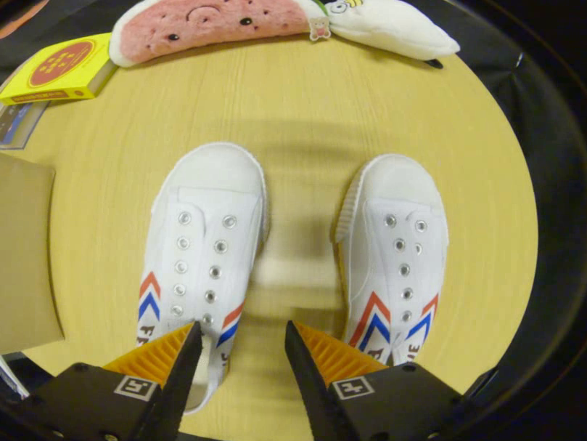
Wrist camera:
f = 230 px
What's the as-the-crow-flies distance from pixel column 313, row 333 to pixel column 339, row 328 in mm?
70 mm.
Please tell me whether pixel column 125, row 125 or pixel column 149, row 367 is farther from the camera.
Pixel column 125, row 125.
Next, the distance between pixel column 275, row 232 and pixel column 284, row 59. Use mm.
251 mm.
Need the farther of pixel column 313, row 333 and pixel column 275, row 232 from the camera.
Pixel column 275, row 232.
Is it pixel column 189, row 243 or pixel column 339, row 328 that's closer to the camera?
Pixel column 189, row 243.
